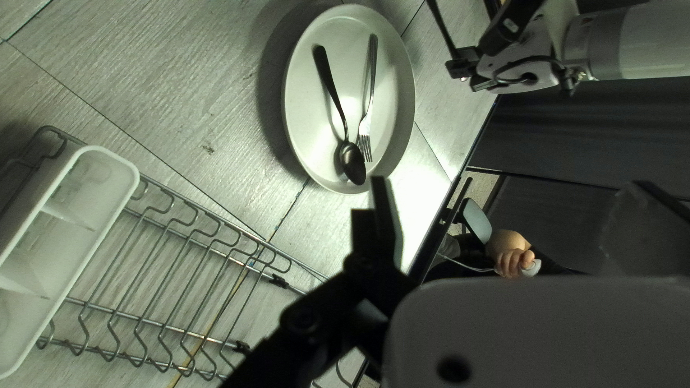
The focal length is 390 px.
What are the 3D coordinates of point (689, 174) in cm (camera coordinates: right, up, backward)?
(108.4, 5.9, -120.6)

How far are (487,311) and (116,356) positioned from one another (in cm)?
42.5

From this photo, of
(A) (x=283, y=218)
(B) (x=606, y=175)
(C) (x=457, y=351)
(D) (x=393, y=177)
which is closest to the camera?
(C) (x=457, y=351)

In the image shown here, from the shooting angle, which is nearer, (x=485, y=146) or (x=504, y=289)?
(x=504, y=289)

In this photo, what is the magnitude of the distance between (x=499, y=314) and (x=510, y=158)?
5.437 feet

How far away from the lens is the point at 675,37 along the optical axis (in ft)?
1.239

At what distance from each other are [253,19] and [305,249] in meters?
0.299

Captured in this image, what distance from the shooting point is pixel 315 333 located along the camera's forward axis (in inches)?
3.63

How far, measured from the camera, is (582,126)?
1331 millimetres

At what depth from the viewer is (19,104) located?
307 millimetres

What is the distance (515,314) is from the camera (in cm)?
7.3

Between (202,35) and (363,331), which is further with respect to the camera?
(202,35)

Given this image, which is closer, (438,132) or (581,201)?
(438,132)

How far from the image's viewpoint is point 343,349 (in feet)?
0.341

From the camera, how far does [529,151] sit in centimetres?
150.4

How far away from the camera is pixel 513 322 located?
0.072 metres

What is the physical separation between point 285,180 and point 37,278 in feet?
0.900

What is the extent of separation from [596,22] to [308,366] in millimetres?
505

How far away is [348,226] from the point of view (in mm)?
595

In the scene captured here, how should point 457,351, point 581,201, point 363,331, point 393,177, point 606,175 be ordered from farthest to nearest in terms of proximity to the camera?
1. point 581,201
2. point 606,175
3. point 393,177
4. point 363,331
5. point 457,351

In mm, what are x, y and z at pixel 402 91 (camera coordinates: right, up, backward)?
(95, 162, -615)

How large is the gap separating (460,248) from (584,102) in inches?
25.20

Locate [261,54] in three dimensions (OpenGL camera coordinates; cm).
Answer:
(-9.4, 16.2, -44.9)
